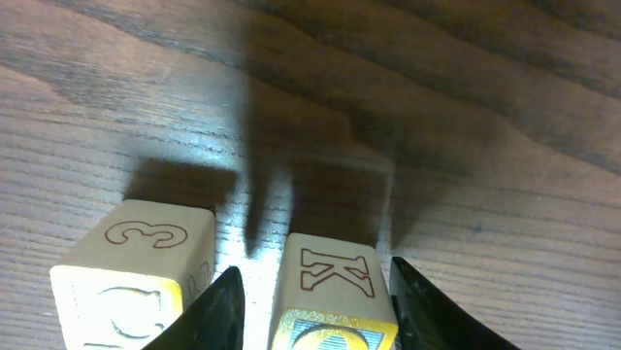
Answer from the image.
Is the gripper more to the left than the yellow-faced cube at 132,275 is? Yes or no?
no
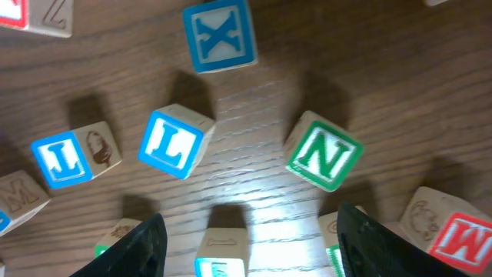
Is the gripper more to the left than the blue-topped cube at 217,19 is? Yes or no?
no
